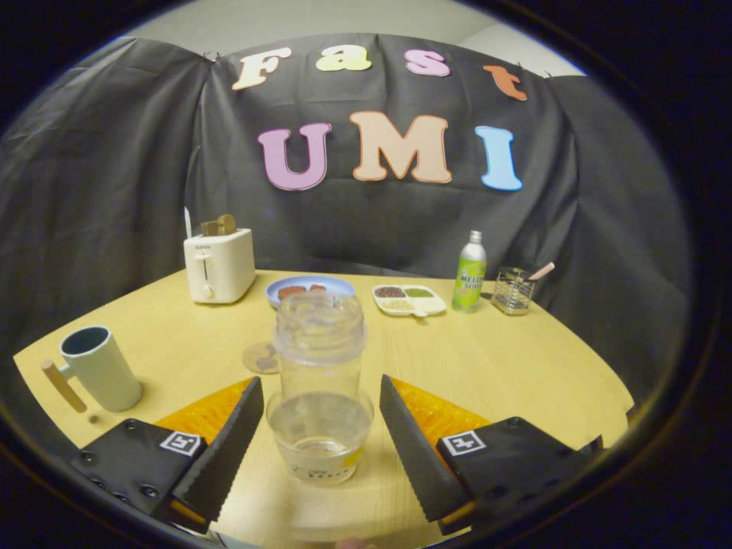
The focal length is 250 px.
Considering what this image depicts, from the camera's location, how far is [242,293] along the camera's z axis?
546mm

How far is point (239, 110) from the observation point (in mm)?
756

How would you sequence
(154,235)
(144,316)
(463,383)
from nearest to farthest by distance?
(463,383) < (144,316) < (154,235)

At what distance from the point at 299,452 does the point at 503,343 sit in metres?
0.424

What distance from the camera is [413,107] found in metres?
0.712

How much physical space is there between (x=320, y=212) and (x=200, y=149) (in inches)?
26.50

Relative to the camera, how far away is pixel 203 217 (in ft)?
2.901

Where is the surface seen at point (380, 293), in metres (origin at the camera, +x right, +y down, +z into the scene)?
(0.035, 0.052, 0.583)

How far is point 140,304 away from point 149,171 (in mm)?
637

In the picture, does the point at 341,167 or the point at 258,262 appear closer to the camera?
the point at 341,167

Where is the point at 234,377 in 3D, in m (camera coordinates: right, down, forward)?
(-0.176, 0.163, 0.280)

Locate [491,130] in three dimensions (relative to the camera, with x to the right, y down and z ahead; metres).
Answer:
(0.498, -0.617, 0.697)

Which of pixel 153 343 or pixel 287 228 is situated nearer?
pixel 153 343

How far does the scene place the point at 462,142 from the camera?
0.735 meters

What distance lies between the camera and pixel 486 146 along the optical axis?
2.369 ft

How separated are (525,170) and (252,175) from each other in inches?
41.92

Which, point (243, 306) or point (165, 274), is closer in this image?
point (243, 306)

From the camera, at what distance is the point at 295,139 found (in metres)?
0.797

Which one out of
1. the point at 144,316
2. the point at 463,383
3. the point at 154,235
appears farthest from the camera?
the point at 154,235

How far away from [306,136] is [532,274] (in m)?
0.900

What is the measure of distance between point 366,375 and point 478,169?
2.754 ft

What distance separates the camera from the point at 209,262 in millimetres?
468

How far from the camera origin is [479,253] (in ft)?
1.590
